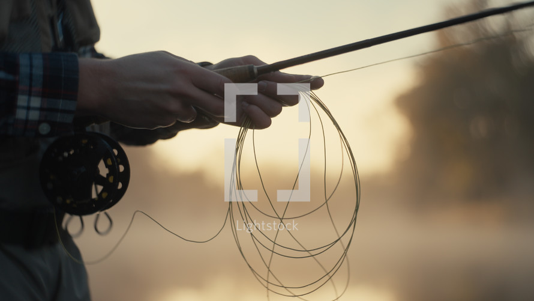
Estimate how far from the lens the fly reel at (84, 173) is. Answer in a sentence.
The distance between the lens and the fly reel at (84, 173) is 0.539 metres.
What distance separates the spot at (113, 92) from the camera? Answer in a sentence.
Measured from the camera, the spot at (113, 92) is 0.462 metres away.
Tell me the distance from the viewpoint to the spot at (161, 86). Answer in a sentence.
The z-distance from the camera to the spot at (161, 86) is 0.465 metres.
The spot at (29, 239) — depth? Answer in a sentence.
The spot at (29, 239) appears at a camera distance of 0.524 metres.
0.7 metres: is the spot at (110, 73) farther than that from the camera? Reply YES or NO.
NO
